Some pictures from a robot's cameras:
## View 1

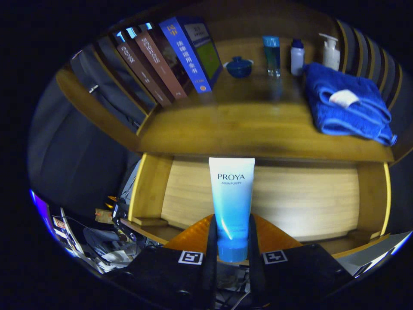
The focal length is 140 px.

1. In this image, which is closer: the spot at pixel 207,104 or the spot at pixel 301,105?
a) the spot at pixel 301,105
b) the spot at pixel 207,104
a
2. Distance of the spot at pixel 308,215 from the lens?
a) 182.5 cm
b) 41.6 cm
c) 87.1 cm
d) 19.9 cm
d
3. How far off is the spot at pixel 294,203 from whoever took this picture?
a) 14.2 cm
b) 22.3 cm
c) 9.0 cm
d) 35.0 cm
b
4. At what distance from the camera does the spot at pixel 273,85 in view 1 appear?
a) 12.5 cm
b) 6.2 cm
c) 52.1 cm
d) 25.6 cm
d
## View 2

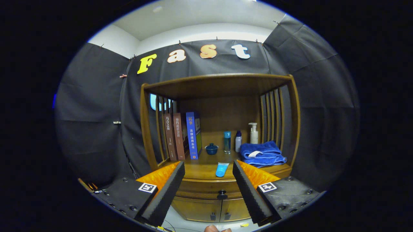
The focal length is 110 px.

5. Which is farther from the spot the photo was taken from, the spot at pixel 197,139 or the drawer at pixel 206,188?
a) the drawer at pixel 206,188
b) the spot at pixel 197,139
b
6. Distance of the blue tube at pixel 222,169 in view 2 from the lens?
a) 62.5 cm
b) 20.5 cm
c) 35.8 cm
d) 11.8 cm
c
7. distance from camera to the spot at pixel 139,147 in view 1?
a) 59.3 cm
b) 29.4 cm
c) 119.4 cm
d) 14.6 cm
b
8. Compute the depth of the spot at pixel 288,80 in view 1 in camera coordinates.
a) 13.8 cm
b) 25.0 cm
b
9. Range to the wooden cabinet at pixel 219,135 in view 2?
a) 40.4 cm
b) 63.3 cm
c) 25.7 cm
b
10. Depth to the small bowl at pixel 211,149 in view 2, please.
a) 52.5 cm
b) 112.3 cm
a
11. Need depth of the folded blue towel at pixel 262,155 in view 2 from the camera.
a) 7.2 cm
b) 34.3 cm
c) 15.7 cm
b
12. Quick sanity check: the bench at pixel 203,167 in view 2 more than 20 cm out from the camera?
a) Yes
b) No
a
